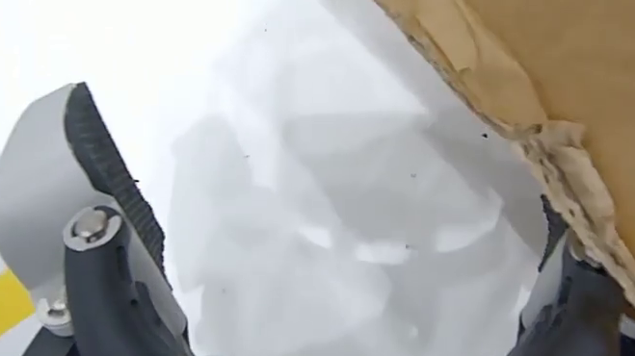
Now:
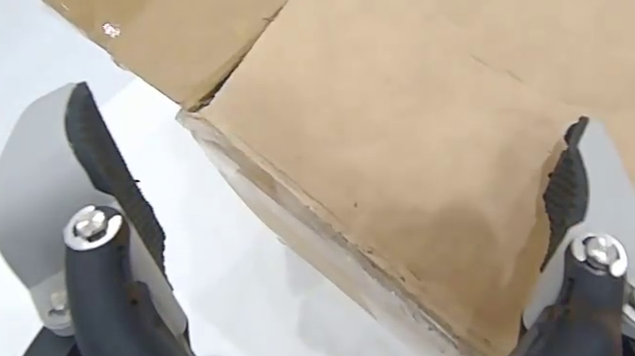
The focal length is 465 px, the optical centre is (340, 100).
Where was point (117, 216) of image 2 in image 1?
on the gripper
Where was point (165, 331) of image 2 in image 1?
on the gripper
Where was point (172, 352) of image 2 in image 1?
on the gripper
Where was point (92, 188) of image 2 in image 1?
on the gripper
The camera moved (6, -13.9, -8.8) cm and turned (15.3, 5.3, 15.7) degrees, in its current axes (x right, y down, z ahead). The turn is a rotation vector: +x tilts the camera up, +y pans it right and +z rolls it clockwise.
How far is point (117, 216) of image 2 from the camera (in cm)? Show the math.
Same point in image 1: it moves with the camera, so can't triangulate
Depth ≈ 8.1 cm
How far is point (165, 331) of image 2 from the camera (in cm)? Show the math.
Same point in image 1: it moves with the camera, so can't triangulate
Depth ≈ 7.1 cm
